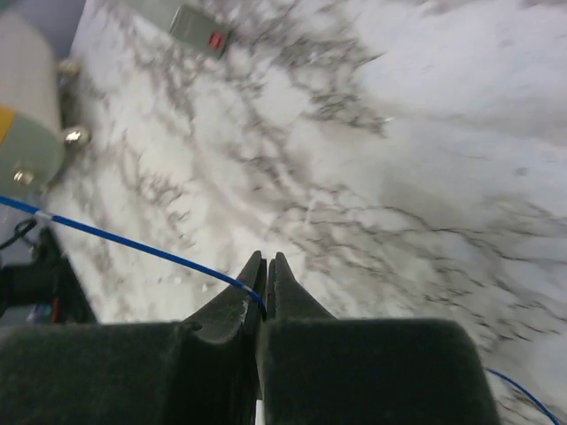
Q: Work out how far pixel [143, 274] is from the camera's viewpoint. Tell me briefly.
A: Around 15.4 inches.
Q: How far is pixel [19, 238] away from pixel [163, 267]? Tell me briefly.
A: It's about 15.7 inches.
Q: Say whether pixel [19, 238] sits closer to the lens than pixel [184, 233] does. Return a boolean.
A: False
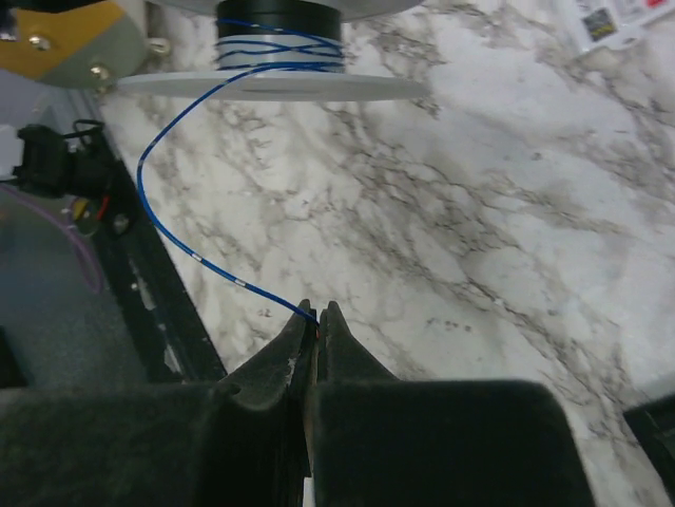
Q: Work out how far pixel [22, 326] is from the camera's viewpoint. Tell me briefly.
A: Around 29.3 inches.
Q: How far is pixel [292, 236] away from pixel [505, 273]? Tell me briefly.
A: It's about 9.3 inches.
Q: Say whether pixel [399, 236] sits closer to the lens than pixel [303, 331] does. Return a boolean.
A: False
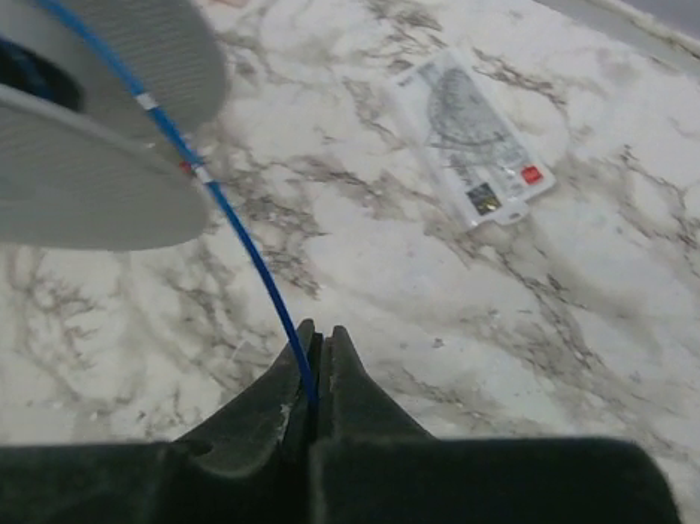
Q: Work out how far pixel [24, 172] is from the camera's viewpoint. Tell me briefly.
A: Around 7.2 inches.
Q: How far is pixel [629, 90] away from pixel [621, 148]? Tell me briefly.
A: It's about 2.2 inches.
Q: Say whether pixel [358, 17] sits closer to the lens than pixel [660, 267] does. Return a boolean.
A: False
